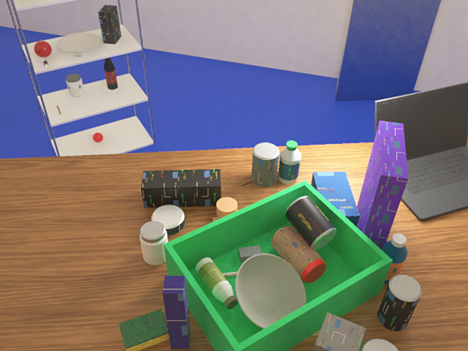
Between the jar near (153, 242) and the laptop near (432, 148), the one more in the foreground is the jar.
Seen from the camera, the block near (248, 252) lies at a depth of 116.4 cm.
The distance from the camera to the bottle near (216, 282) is 107.1 cm.
